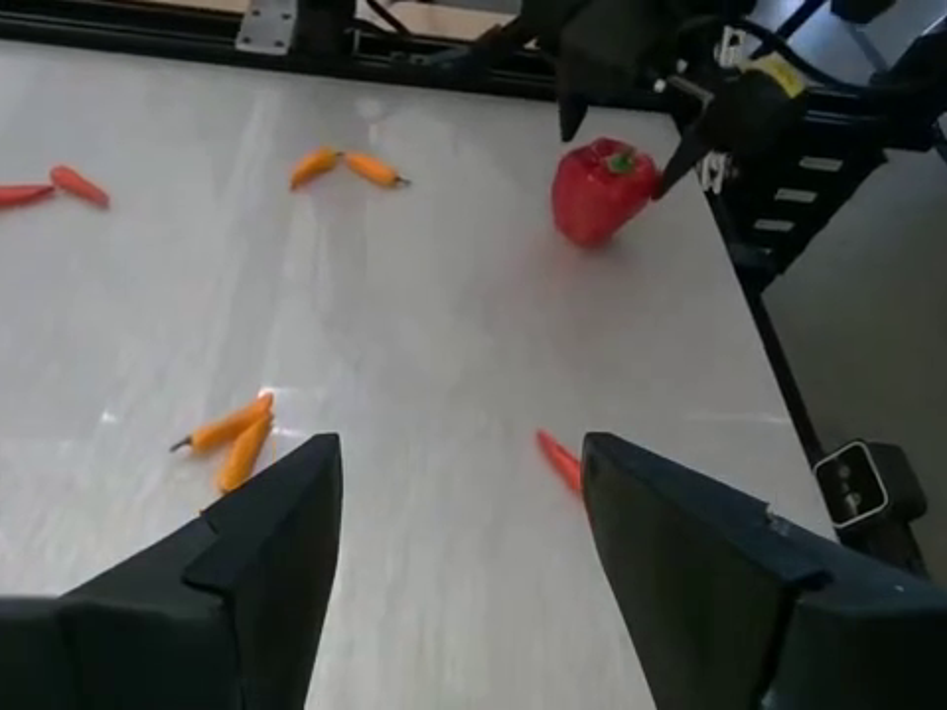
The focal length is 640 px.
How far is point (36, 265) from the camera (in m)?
0.444
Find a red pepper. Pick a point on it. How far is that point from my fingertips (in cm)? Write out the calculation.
Where the fingertips would meet: at (462, 473), depth ≈ 11.0 cm
Red pepper: at (606, 174), depth ≈ 46.1 cm
Ahead = object depth − fingertip depth = 46.1 − 11.0 = 35.1 cm
Right of the fingertips ≈ 13.7 cm
Down from the fingertips ≈ -15.4 cm
Straight-line distance = √(ahead² + right² + down²) = √(35.1² + 13.7² + (-15.4)²) = 40.7 cm
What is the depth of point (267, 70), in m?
0.617
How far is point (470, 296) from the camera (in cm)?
47.2
